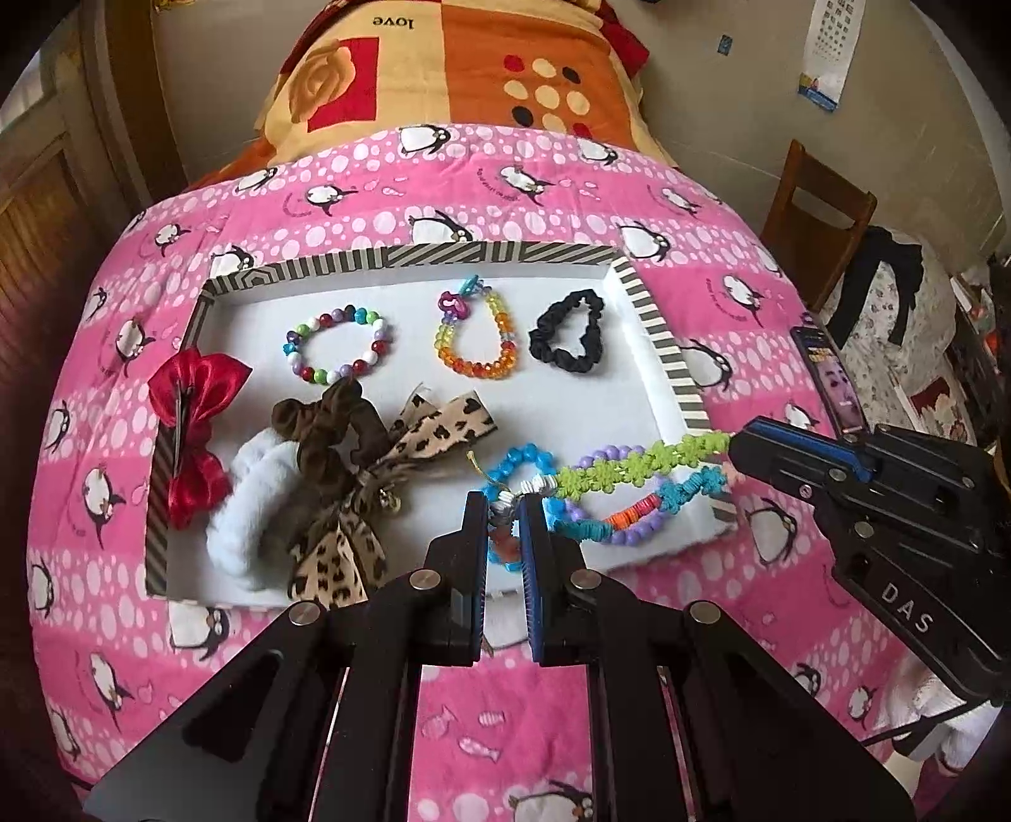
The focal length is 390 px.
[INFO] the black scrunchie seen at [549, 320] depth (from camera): 26.5 cm
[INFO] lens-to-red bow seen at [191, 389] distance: 16.4 cm
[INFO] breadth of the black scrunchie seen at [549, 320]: 4.6 cm
